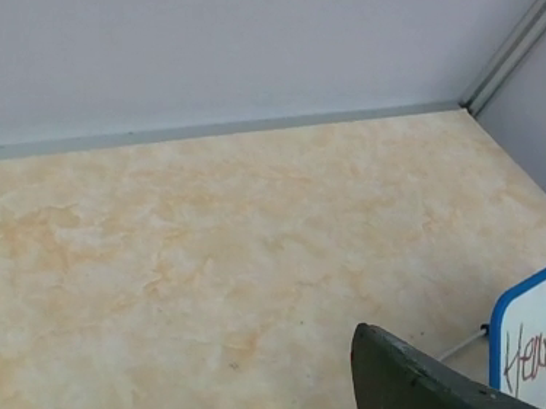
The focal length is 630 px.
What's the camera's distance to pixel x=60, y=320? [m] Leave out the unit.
0.476

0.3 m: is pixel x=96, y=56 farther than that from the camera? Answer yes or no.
yes

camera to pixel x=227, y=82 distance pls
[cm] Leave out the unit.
71.0

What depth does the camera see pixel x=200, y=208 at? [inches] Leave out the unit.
24.6

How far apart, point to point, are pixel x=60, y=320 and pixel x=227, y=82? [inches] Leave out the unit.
13.6

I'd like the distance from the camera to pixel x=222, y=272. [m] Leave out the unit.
0.578

